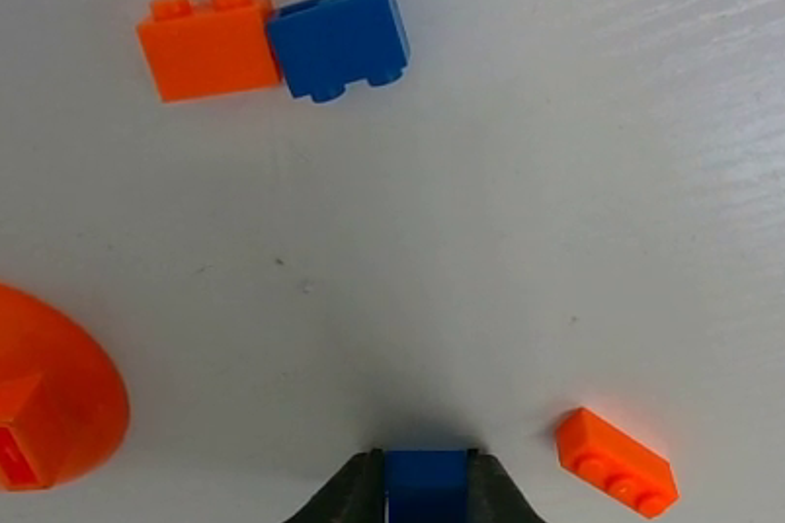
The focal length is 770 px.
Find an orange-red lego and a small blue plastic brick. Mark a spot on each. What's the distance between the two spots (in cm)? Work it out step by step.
Orange-red lego: at (618, 465), depth ~ 14.0 cm
Small blue plastic brick: at (336, 40), depth ~ 9.6 cm
Gap across the image ~ 7.4 cm
Depth gap = 14.0 - 9.6 = 4.4 cm
Total distance = sqrt(gap across the image**2 + depth gap**2) = sqrt(7.4**2 + 4.4**2) = 8.6 cm
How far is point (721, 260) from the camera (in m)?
0.12
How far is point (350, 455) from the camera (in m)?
0.15
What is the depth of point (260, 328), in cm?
13.0
